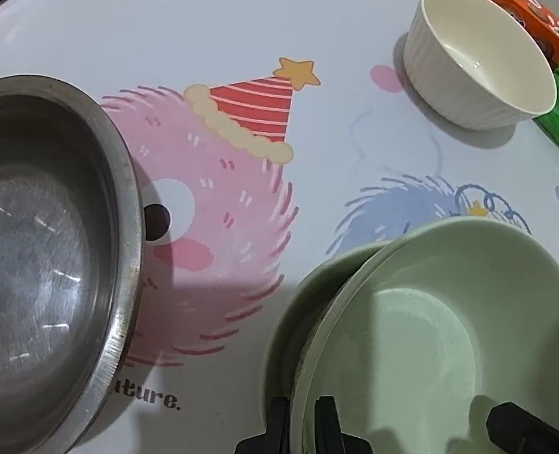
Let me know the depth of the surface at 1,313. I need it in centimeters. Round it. Approximately 16 centimeters.
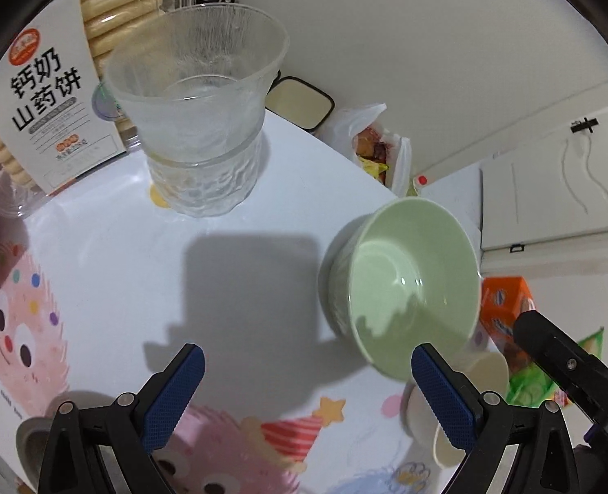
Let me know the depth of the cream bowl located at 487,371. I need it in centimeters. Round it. Approximately 18 centimeters.
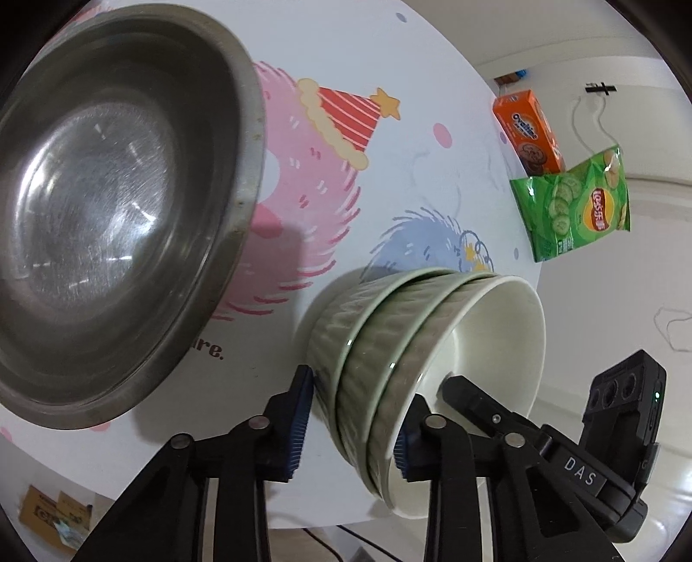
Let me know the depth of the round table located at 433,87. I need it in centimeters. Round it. Approximately 18 centimeters.
